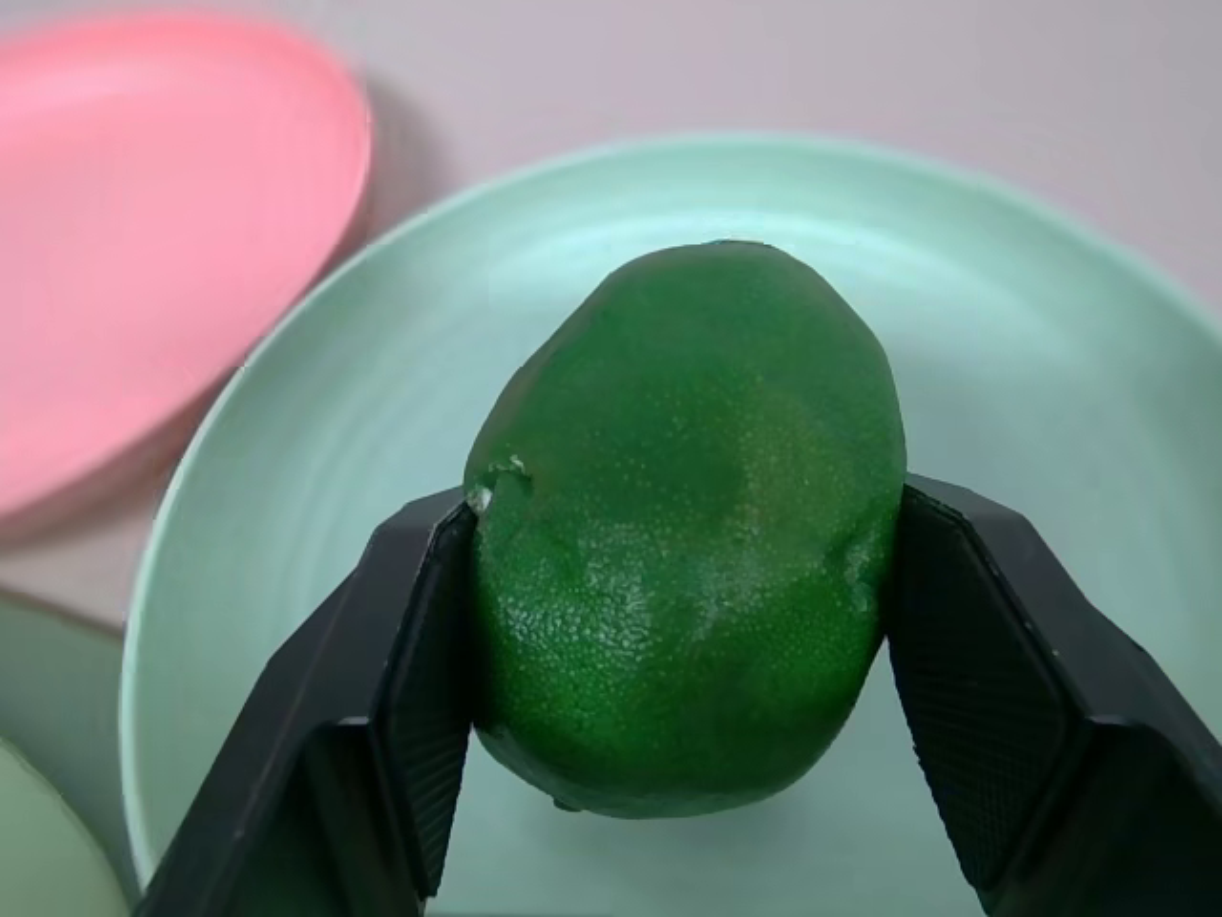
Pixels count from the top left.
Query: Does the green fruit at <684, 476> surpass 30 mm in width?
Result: yes
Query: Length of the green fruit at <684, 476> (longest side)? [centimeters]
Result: 7
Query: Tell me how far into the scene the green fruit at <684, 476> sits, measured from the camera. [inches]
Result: 3
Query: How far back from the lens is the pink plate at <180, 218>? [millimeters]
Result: 218
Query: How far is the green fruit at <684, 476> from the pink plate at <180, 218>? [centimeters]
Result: 21
